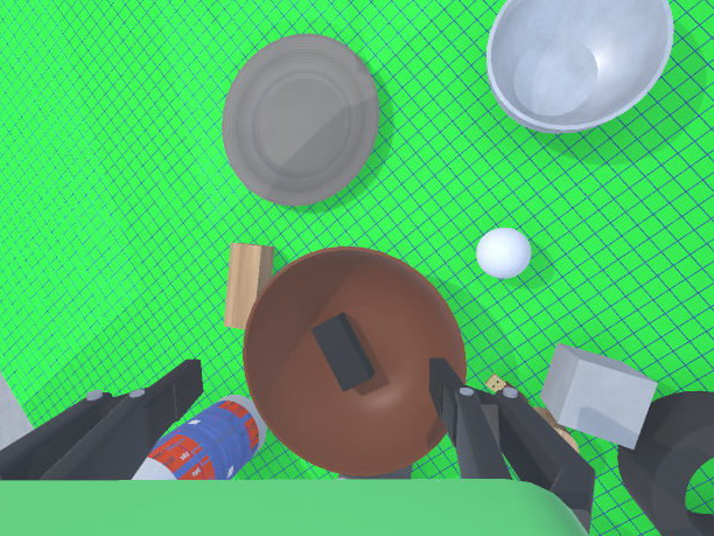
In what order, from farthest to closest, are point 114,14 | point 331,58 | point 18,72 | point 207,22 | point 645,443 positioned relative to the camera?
point 18,72 > point 114,14 > point 207,22 > point 331,58 > point 645,443

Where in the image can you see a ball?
(503, 252)

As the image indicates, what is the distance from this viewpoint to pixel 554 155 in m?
0.281

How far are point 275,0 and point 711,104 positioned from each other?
37.0 cm

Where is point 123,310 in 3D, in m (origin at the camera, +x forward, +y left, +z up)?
(0.390, 0.257, -0.046)

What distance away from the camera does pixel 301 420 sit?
0.305 meters

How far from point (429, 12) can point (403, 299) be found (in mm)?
247

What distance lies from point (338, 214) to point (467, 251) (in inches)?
4.71

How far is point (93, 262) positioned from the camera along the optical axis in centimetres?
39.7

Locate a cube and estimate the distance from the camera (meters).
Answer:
(597, 395), 0.237 meters

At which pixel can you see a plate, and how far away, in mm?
(300, 119), 328 mm

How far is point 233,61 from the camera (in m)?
0.346

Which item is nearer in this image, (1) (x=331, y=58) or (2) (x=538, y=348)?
(2) (x=538, y=348)

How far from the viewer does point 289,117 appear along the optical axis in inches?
13.00

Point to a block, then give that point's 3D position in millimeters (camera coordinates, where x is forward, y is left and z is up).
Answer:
(343, 352), at (304, 11, -73)

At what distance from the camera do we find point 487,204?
0.967ft

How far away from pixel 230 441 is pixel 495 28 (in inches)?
14.89

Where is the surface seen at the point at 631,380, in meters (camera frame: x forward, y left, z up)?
(0.232, -0.183, -0.074)

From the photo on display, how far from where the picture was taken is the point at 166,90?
0.366 m

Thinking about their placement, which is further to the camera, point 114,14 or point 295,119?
point 114,14

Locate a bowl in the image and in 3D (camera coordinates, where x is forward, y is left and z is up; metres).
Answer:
[390,341], at (0.315, -0.030, -0.066)

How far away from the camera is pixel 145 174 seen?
14.82 inches
